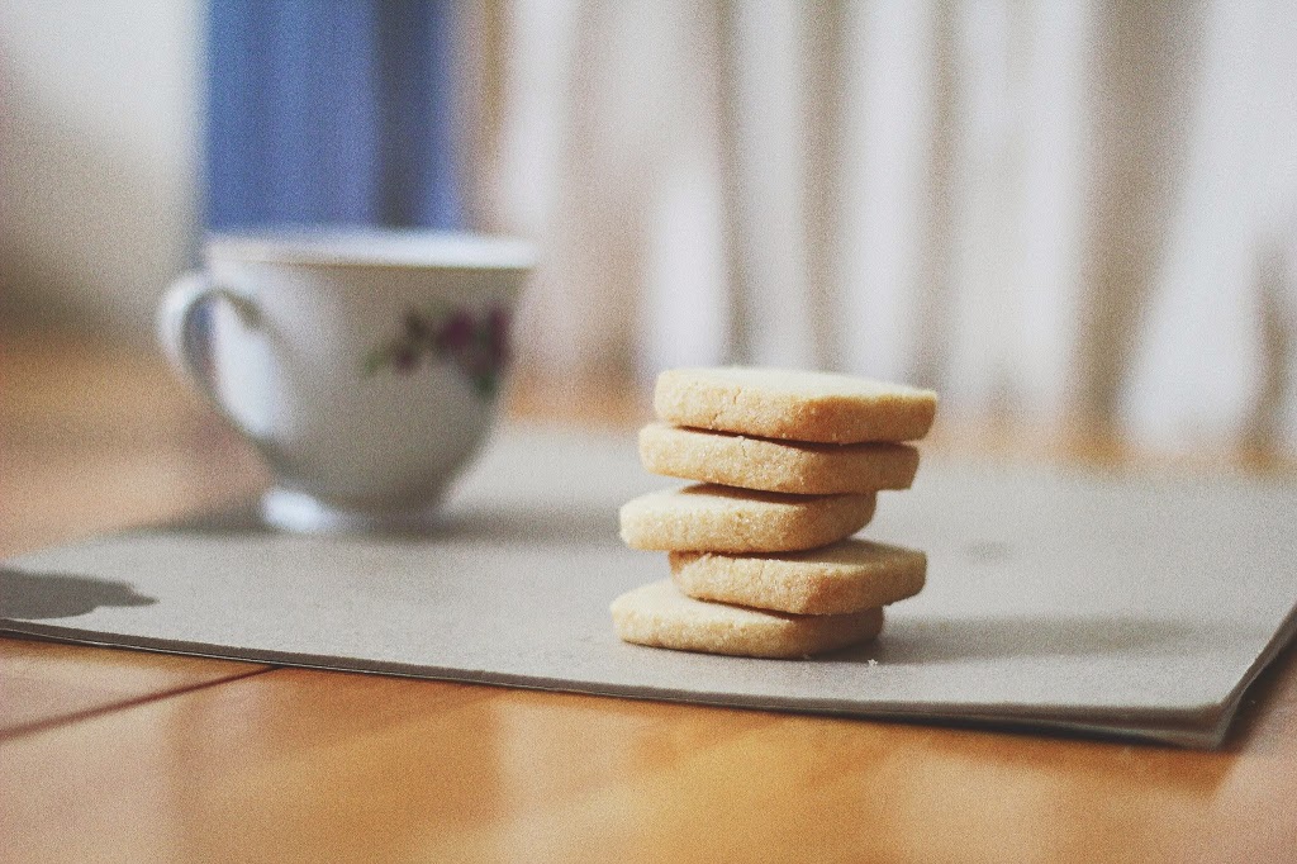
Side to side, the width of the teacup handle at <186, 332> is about 2.6cm.
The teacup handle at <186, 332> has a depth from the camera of 58.7cm.
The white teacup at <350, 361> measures 8.9cm across.
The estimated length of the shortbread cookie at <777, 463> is 5.7cm.
